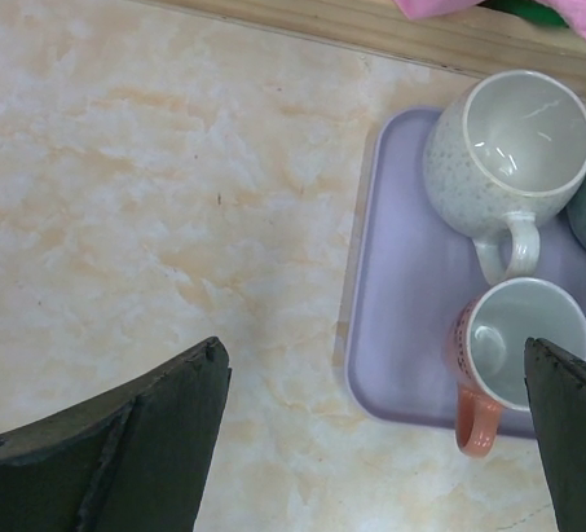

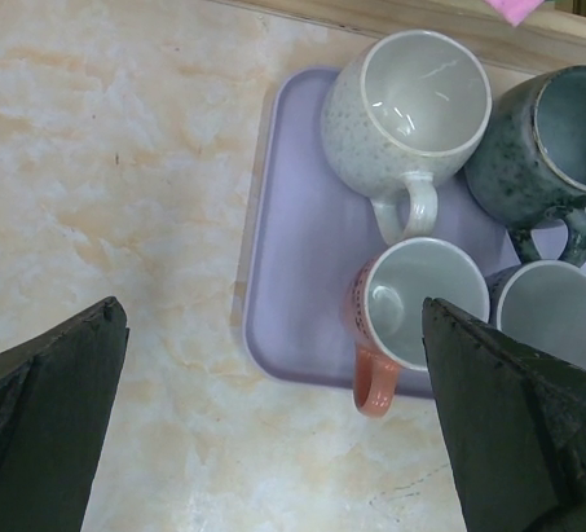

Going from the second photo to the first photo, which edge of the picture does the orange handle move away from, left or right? left
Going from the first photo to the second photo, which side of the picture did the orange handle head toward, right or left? left
